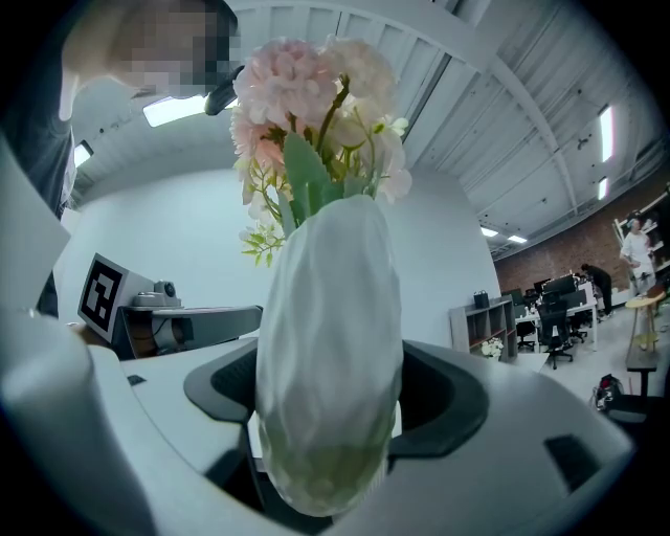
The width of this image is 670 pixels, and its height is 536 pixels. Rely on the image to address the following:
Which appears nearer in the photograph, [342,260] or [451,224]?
[342,260]

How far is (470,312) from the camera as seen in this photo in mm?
884

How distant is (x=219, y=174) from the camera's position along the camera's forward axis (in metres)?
1.002

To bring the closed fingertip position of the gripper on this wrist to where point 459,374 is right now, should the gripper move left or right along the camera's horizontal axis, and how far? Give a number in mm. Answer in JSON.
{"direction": "right", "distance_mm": 62}

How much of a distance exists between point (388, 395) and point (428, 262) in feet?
4.006

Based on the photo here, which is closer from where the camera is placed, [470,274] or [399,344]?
[399,344]

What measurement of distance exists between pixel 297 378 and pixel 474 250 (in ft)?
5.915

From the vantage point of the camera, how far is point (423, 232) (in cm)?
115.2

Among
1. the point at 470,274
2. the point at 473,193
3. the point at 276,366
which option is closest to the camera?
the point at 276,366

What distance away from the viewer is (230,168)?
1030 mm

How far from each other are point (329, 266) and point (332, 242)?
0.48 inches

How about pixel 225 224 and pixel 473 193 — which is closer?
pixel 225 224

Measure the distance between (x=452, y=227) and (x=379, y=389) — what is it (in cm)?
164.4

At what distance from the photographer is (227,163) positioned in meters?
1.038

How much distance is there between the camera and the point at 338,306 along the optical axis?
2.85 inches

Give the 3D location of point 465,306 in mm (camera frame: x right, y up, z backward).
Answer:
(1043, -321, -1029)

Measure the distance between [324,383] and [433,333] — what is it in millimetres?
1170

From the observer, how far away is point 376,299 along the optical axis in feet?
0.255

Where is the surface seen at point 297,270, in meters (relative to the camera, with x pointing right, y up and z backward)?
(-0.018, -0.002, -0.076)

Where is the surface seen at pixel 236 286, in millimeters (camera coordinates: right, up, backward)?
(-562, -116, -814)

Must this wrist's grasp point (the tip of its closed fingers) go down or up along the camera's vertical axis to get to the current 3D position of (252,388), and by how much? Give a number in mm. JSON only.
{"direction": "down", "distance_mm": 21}

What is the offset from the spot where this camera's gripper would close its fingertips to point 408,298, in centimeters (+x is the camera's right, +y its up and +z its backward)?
(49.3, -16.2, -86.1)

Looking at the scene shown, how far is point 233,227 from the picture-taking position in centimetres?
90.3

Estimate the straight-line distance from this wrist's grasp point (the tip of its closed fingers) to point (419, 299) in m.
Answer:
1.061

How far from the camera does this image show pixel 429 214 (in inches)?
48.44

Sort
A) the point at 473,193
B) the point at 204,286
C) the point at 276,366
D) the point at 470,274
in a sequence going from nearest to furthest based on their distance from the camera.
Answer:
the point at 276,366 → the point at 204,286 → the point at 470,274 → the point at 473,193

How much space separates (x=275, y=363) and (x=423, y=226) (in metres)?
1.387
